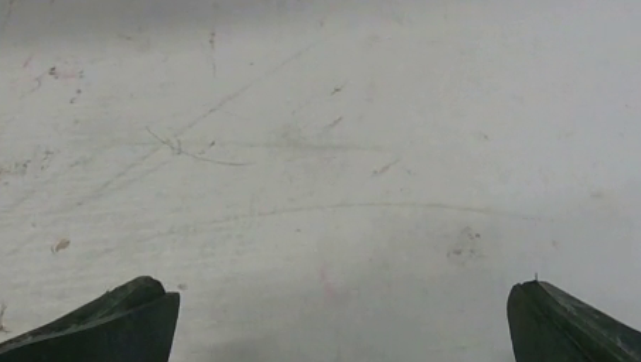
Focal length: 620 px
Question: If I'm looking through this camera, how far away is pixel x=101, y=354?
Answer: 10.8 cm

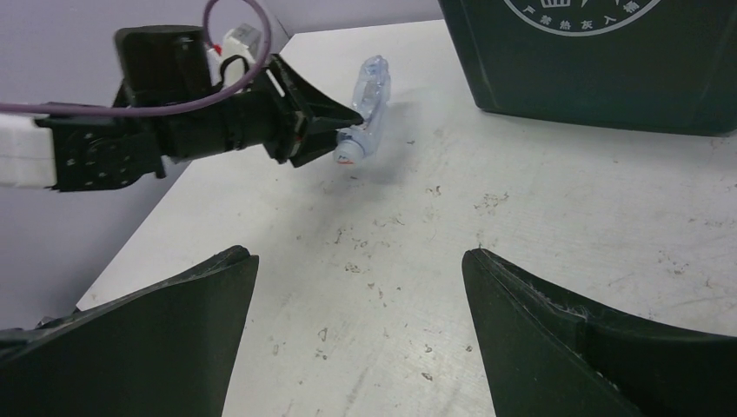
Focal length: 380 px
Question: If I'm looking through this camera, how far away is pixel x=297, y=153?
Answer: 42.3 cm

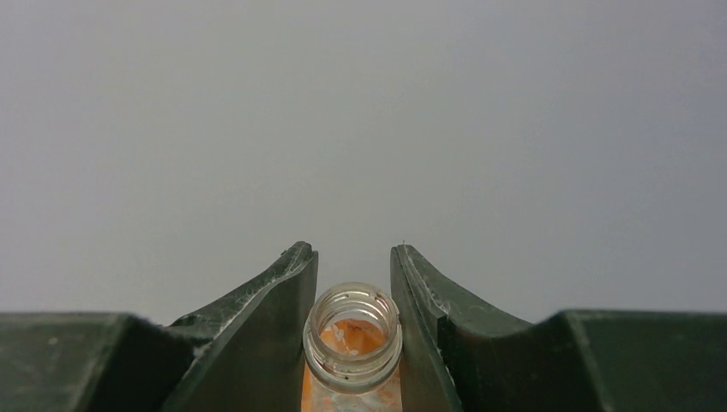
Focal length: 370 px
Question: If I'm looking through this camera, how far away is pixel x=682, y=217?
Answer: 35.8 cm

